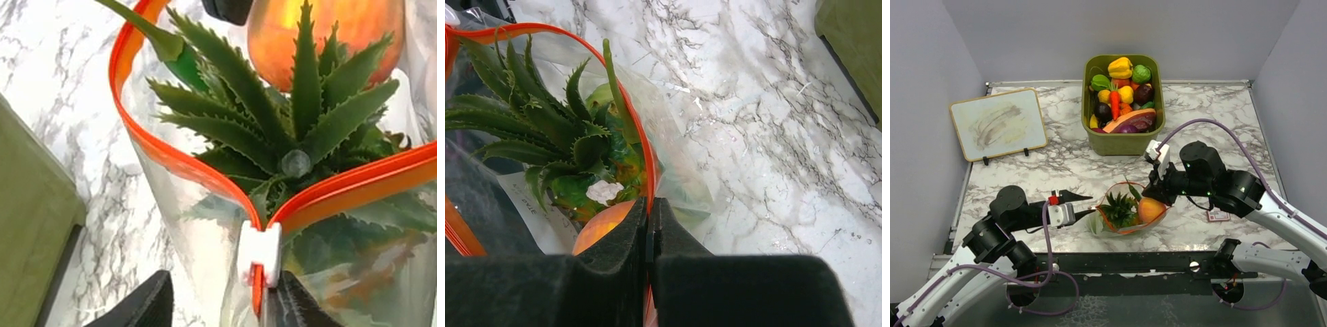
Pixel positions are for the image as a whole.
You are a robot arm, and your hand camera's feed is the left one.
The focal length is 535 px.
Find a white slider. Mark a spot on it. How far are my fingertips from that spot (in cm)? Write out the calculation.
Where the fingertips would meet: pixel (219, 282), depth: about 14.9 cm
White slider: pixel (259, 252), depth: about 13.1 cm
Forward = object depth - fingertip depth = 13.1 - 14.9 = -1.8 cm
Right of the fingertips: about 1.1 cm
Down from the fingertips: about -0.9 cm
Straight-line distance = sqrt(forward^2 + right^2 + down^2) = sqrt((-1.8)^2 + 1.1^2 + (-0.9)^2) = 2.3 cm
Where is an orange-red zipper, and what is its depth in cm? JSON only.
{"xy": [408, 167], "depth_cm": 14.0}
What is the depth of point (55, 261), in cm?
47.8
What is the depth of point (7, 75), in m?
0.721
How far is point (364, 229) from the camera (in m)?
0.160
